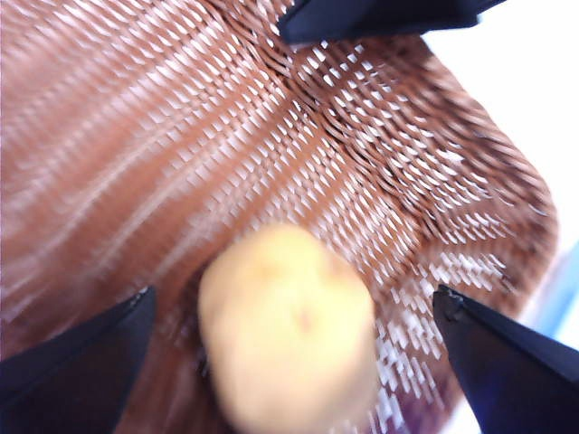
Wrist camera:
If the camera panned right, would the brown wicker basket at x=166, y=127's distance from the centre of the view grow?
yes

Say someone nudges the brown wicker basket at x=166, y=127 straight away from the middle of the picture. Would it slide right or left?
left

